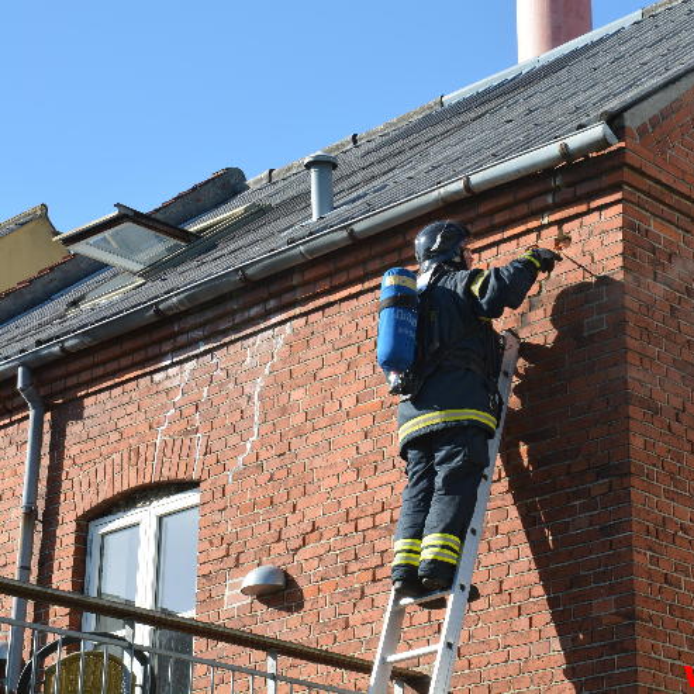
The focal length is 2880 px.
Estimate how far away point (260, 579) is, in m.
15.672
